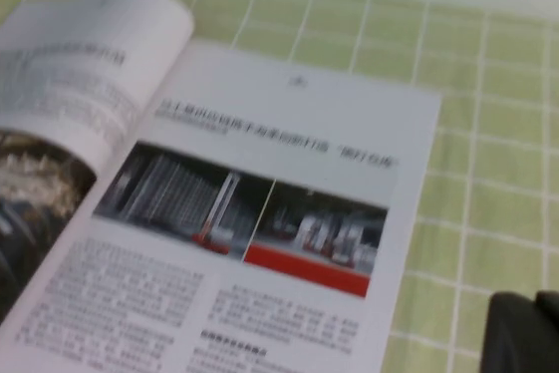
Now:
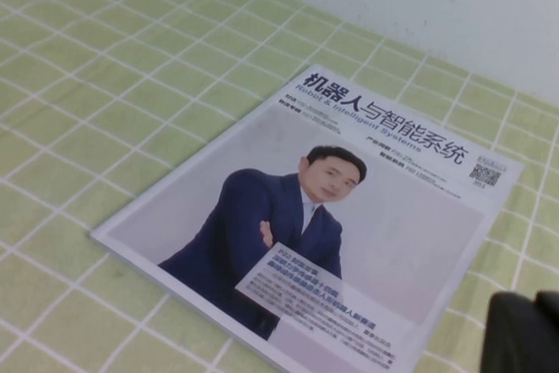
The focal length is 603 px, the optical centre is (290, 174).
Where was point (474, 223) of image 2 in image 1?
[403, 205]
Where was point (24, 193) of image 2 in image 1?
out of view
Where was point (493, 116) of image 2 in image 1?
[406, 45]
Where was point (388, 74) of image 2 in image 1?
[273, 28]
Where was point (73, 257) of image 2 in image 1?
out of view
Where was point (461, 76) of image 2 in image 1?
[360, 2]
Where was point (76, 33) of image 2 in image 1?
out of view
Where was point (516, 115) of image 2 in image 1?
[432, 35]
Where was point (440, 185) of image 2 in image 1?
[356, 164]
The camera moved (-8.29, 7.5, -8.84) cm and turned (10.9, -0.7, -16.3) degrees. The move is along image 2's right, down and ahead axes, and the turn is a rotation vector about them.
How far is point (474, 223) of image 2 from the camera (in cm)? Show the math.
Same point in image 1: (403, 205)
Lens distortion: small
Corrected for the turn = (403, 205) rotated by (-10.9, 0.7, 16.3) degrees = (384, 354)
Parallax in y = 354 - 223 = 131 px
Pixels from centre = 354 - 174 = 180 px
Depth = (focal length * move down - pixels from centre * move ahead) / parallax = (603 * 7.5 - 180 * (-8.84)) / 131 = (4522.5 - (-1591.2)) / 131 = 6113.7 / 131 = 46.7 cm
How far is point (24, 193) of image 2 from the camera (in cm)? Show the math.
Same point in image 1: out of view, so can't triangulate
Depth by eye: about 40.8 cm
